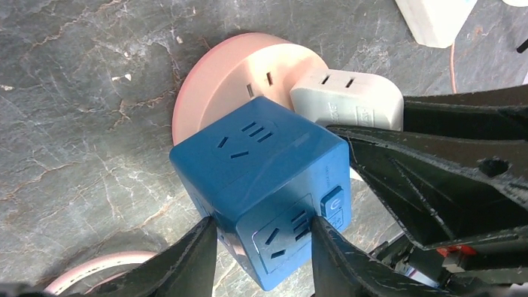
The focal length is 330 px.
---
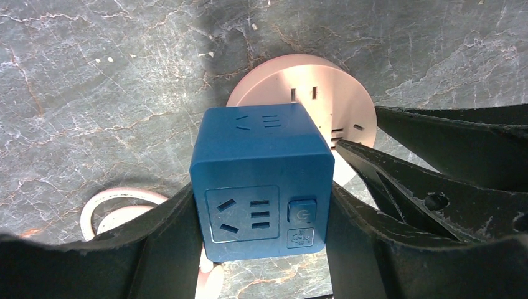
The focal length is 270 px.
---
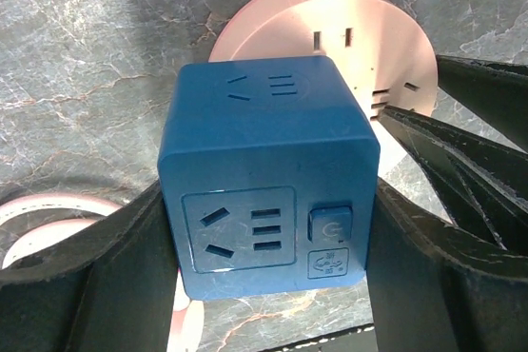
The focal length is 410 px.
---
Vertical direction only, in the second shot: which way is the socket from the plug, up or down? Up
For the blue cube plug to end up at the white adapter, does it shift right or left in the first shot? Right
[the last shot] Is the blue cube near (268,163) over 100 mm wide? Nope
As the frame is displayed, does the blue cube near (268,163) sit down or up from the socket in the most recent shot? Down
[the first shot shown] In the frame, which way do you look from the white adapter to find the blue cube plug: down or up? Down
